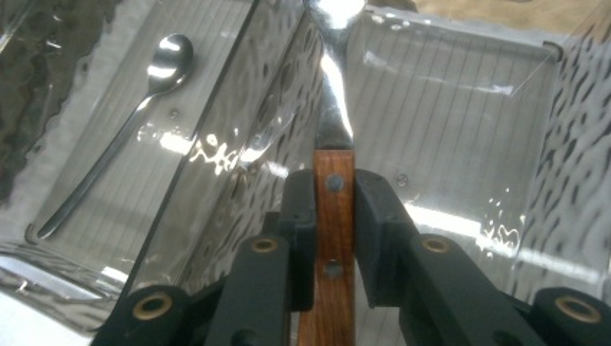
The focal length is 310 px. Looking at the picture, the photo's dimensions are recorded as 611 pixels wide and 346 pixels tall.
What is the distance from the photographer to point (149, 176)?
235 millimetres

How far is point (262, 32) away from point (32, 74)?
0.195 m

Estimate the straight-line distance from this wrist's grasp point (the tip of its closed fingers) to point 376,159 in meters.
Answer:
0.110

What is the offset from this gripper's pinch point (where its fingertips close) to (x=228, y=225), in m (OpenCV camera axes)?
(-0.048, 0.020, 0.046)

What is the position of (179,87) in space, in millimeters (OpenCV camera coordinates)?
(-103, -70, 256)

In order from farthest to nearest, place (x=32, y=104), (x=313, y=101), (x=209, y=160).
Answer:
(x=32, y=104) > (x=313, y=101) > (x=209, y=160)

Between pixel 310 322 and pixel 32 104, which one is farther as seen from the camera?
pixel 32 104

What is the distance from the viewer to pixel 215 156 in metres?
0.170

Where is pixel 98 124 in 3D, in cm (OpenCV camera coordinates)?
(-17.0, -4.0, 25.6)

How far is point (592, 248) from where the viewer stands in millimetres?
124

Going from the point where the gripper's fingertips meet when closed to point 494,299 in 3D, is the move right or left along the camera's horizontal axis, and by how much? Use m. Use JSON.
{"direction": "right", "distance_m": 0.023}

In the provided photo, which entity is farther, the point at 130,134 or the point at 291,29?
the point at 130,134

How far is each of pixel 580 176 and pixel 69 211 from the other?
0.323m

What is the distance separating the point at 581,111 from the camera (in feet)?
0.551

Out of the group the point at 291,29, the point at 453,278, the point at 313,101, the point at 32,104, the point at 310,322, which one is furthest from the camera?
the point at 32,104

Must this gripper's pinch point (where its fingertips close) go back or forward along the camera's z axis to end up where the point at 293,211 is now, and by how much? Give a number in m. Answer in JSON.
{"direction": "back", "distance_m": 0.035}

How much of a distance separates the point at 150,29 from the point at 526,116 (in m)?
0.308

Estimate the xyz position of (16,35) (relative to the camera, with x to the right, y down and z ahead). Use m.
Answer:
(-0.207, -0.099, 0.224)

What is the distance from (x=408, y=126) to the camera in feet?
0.714

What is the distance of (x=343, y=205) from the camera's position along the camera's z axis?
88 millimetres

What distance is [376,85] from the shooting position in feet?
0.755

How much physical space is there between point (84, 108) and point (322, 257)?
269 mm

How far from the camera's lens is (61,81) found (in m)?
0.260

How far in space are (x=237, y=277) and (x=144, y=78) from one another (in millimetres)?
258

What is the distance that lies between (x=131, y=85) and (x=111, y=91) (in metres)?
0.019

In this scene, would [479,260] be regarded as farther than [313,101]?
No

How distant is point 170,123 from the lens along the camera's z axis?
24.6 cm
